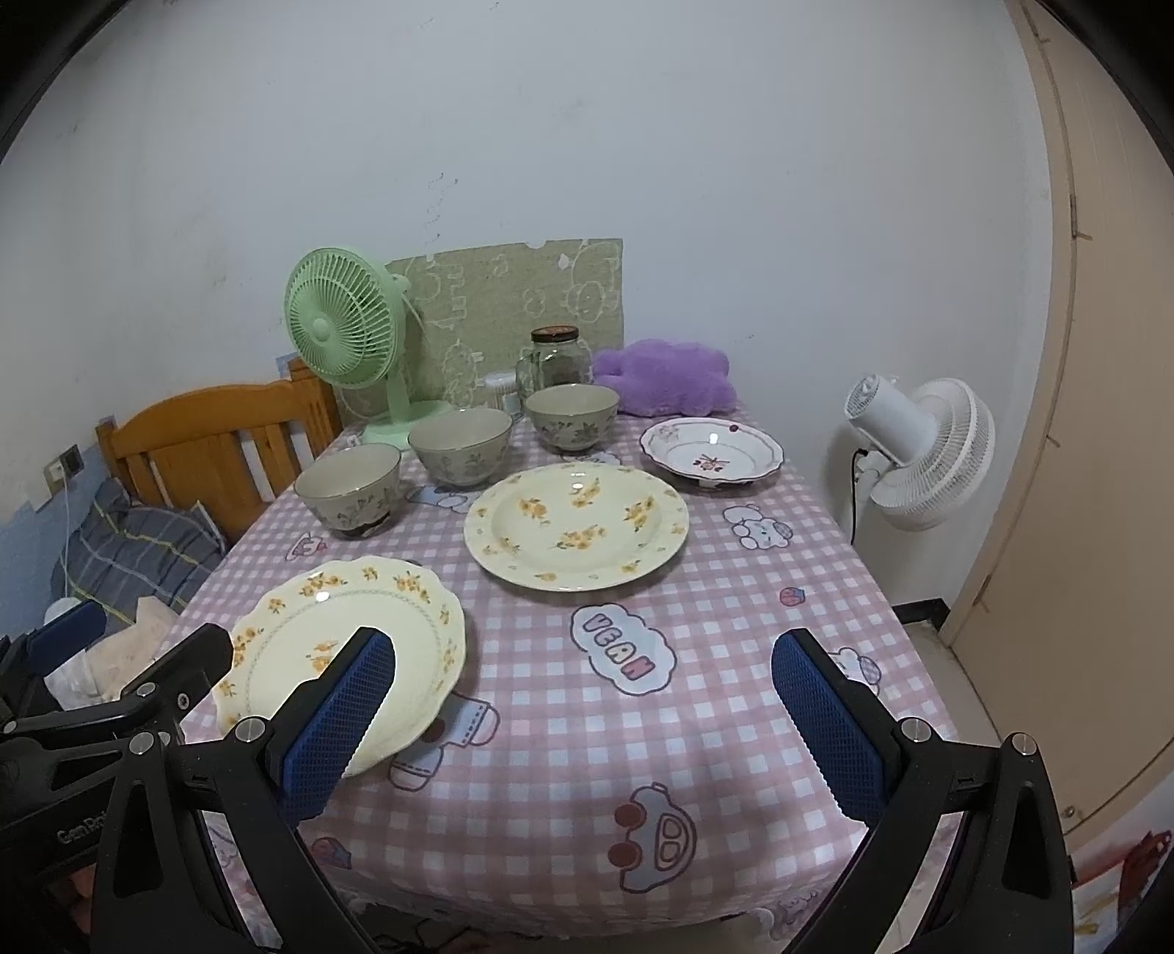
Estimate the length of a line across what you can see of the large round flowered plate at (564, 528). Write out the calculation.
Actual size ≈ 20.0 cm
Edge pixels: (464, 527), (687, 527)
Size in the image = 687 - 464 = 223 px
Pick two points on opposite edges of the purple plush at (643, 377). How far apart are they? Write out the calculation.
Actual size ≈ 21.2 cm
Edge pixels: (594, 378), (727, 376)
Size in the image = sqrt((727 - 594)^2 + (378 - 376)^2) = 133 px
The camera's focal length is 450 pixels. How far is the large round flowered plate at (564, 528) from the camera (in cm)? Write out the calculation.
Depth = focal length * actual size / size in the image = 450 * 20.0 / 223 = 40.4 cm
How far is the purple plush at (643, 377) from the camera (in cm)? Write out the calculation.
Depth = focal length * actual size / size in the image = 450 * 21.2 / 133 = 71.7 cm
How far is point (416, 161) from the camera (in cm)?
54.9
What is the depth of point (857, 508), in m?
0.705
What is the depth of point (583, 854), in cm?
19.0
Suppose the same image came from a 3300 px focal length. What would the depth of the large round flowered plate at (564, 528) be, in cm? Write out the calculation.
Depth = focal length * actual size / size in the image = 3300 * 20.0 / 223 = 296.0 cm
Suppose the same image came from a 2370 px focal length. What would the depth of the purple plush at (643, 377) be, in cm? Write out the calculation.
Depth = focal length * actual size / size in the image = 2370 * 21.2 / 133 = 377.8 cm
